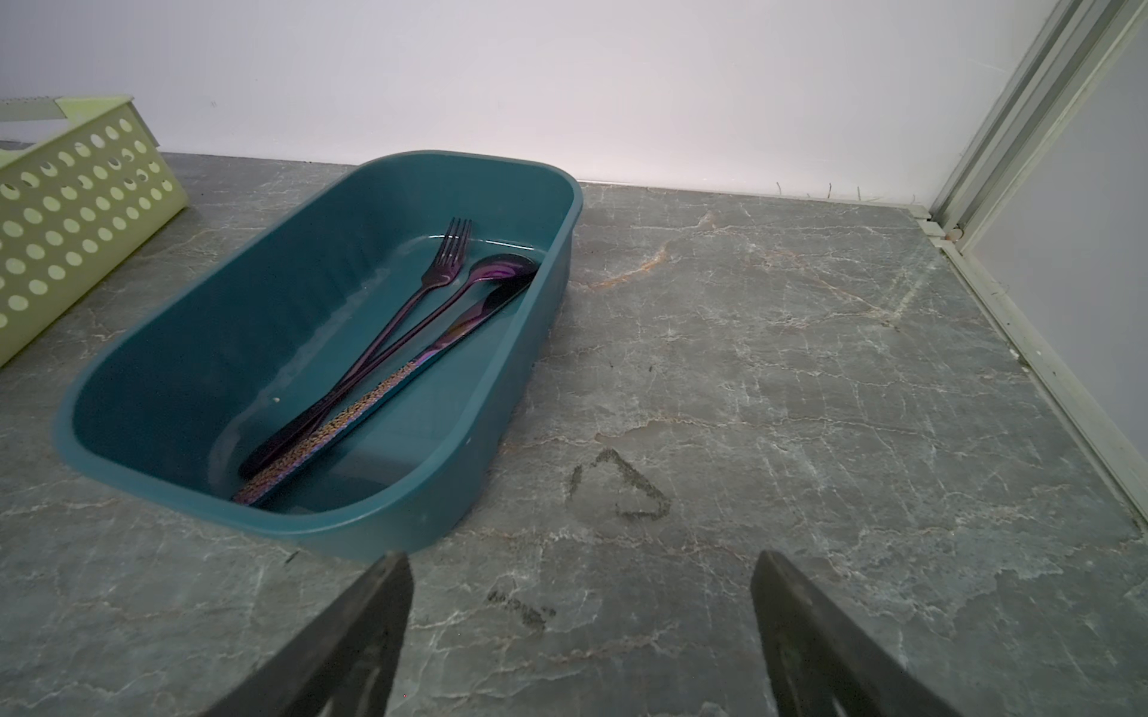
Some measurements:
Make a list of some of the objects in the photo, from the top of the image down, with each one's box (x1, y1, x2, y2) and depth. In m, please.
- teal plastic tray: [56, 152, 582, 560], 0.176 m
- purple metal fork: [239, 217, 472, 480], 0.299 m
- purple metal spoon: [239, 253, 538, 480], 0.282 m

